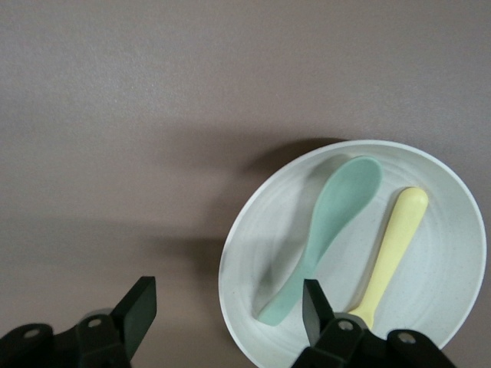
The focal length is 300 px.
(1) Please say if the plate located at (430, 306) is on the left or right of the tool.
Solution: Right
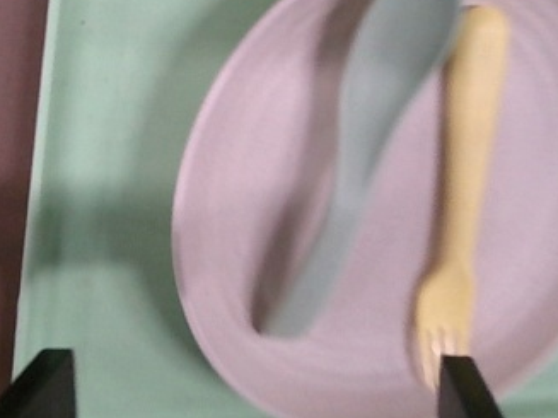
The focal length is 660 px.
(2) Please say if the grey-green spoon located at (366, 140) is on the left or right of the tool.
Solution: Right
